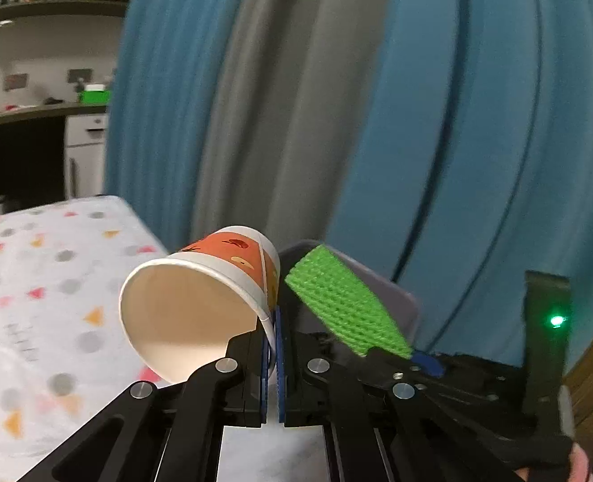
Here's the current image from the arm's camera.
Looking through the camera, the point at [178, 85] is about 542 mm away.
The point at [335, 45] appears at a camera distance of 348 mm.
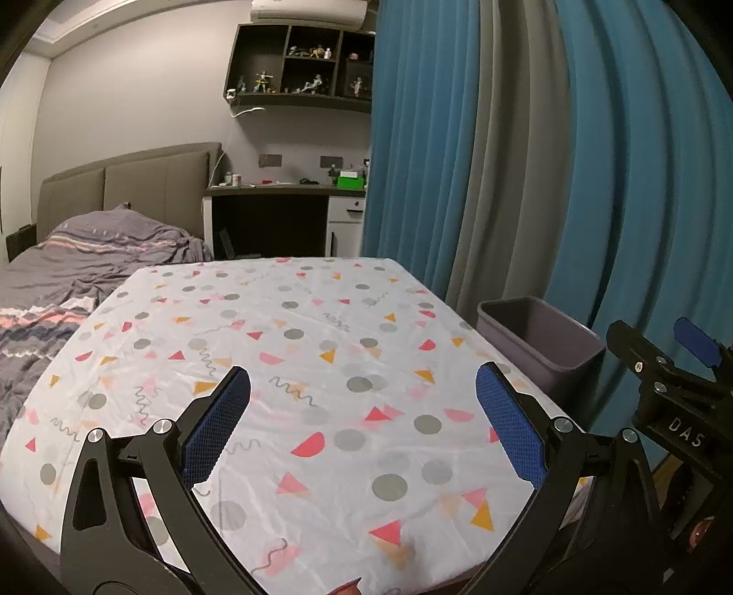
Looking through the camera, the point at [532, 242] is about 560 mm away.
The point at [590, 186] appears at a camera distance of 396 mm.
